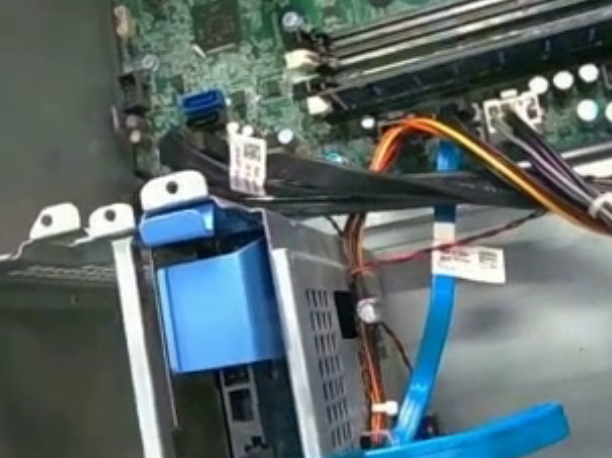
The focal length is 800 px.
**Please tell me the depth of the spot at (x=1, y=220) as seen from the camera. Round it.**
Roughly 23 cm from the viewpoint.

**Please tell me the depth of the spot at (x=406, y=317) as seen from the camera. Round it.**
Roughly 33 cm from the viewpoint.

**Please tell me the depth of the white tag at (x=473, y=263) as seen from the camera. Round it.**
Roughly 27 cm from the viewpoint.

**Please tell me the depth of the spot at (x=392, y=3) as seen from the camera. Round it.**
Roughly 33 cm from the viewpoint.

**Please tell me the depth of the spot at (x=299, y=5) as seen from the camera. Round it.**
Roughly 34 cm from the viewpoint.

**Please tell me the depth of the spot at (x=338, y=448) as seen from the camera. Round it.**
Roughly 22 cm from the viewpoint.

